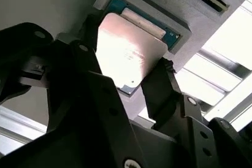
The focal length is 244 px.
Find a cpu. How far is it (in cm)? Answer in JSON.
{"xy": [128, 50], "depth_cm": 14.5}
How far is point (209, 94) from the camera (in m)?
0.189
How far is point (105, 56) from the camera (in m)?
0.147
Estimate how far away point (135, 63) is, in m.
0.149
